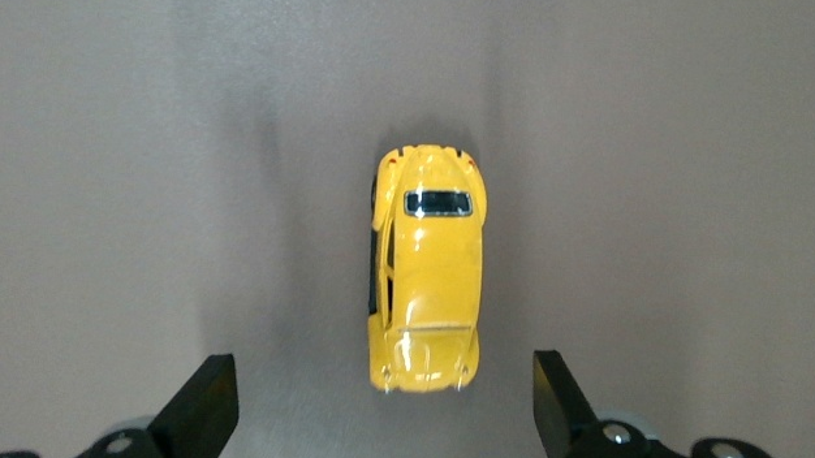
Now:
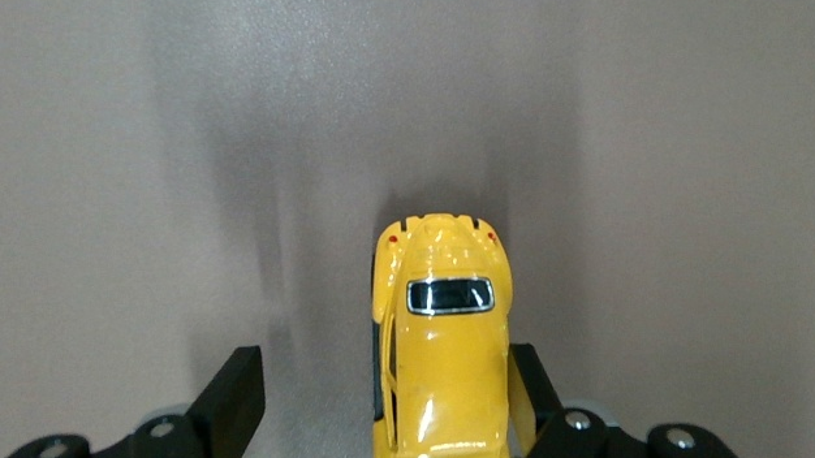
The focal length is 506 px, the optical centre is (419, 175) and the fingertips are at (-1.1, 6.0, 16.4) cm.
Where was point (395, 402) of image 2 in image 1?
[391, 286]
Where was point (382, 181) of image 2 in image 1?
[382, 119]
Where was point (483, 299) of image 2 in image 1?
[463, 207]
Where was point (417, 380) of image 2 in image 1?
[409, 267]
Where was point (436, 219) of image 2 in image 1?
[427, 148]
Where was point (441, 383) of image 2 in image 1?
[427, 271]
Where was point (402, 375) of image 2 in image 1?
[398, 263]
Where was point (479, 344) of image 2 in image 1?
[459, 241]
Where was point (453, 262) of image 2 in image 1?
[441, 178]
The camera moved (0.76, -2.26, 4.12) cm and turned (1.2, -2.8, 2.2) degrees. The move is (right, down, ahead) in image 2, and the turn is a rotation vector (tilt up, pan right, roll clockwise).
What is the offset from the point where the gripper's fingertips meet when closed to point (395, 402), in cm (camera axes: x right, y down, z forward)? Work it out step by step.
In image 1: (391, 286)
Lens distortion: small
Corrected for the turn = (391, 286) rotated by (-1.2, 2.8, -2.2) degrees = (420, 298)
Disparity in y = 298 - 402 = -104 px
Pixels from centre = 298 - 175 = 123 px
Depth = (focal length · move down - pixels from centre · move ahead) / disparity = (506 · (-2.26) - 123 · 4.12) / (-104) = (-1143.56 - 506.76) / (-104) = -1650.32 / (-104) = 15.9 cm
Right of the camera = (x - centre x) · depth / focal length = (395 - 419) · 15.9 / 506 = -0.8 cm
Down from the camera = (y - centre y) · depth / focal length = (402 - 175) · 15.9 / 506 = 7.1 cm
From the fingertips = (right, down, depth) - fingertips = (-0.8, 7.1, 15.9) - (-1.1, 6.0, 16.4) = (0.3, 1.1, -0.5) cm
Between the fingers? maybe
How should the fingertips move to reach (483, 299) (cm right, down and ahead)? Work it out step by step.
In image 1: (463, 207)
Lens distortion: small
Corrected for the turn = (463, 207) rotated by (-1.2, 2.8, -2.2) degrees = (490, 216)
Disparity in y = 216 - 299 = -83 px
Pixels from centre = 216 - 175 = 41 px
Depth = (focal length · move down - pixels from centre · move ahead) / disparity = (506 · (-2.26) - 41 · 4.12) / (-83) = (-1143.56 - 168.92) / (-83) = -1312.48 / (-83) = 15.8 cm
Right of the camera = (x - centre x) · depth / focal length = (483 - 419) · 15.8 / 506 = 2.0 cm
Down from the camera = (y - centre y) · depth / focal length = (299 - 175) · 15.8 / 506 = 3.9 cm
From the fingertips = (right, down, depth) - fingertips = (2.0, 3.9, 15.8) - (-1.1, 6.0, 16.4) = (3.1, -2.1, -0.6) cm
Between the fingers? no
